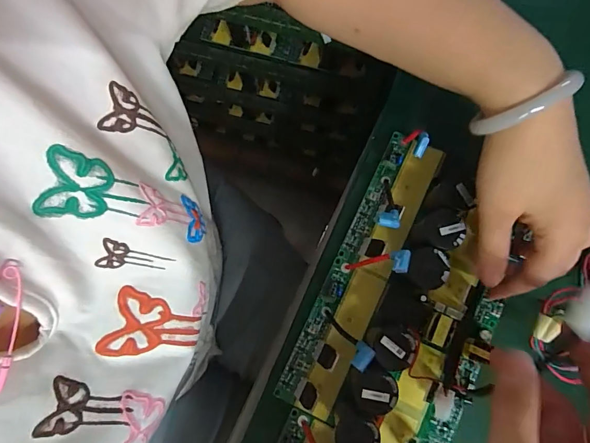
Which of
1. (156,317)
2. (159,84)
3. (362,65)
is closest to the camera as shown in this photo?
(156,317)

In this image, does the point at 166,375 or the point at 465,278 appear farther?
the point at 465,278

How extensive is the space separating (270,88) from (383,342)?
1.847ft

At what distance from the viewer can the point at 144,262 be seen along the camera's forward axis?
22.8 centimetres

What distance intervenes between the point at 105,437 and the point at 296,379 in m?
0.144

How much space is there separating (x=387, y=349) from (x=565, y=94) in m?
0.185

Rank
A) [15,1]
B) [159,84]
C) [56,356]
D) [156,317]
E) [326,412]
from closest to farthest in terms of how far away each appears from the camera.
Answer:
[15,1]
[56,356]
[156,317]
[159,84]
[326,412]

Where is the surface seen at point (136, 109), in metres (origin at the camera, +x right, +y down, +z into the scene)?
(-0.084, -0.059, 0.211)

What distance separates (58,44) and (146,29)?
6.3cm

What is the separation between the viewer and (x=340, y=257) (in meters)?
0.329

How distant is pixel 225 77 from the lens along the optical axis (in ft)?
2.341

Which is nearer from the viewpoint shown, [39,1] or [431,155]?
[39,1]

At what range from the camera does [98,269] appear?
0.219m

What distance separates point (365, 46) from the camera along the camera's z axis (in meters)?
0.274

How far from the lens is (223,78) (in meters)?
0.718

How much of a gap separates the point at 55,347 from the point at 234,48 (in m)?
0.511

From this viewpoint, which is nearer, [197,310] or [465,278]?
[197,310]

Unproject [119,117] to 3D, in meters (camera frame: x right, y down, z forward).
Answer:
(-0.090, -0.054, 0.206)

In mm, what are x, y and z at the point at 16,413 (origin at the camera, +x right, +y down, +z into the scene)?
(-131, 90, 190)

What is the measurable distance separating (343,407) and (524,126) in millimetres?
230

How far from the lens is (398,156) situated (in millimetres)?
336

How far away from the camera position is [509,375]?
0.662 ft

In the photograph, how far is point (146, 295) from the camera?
23.3 cm
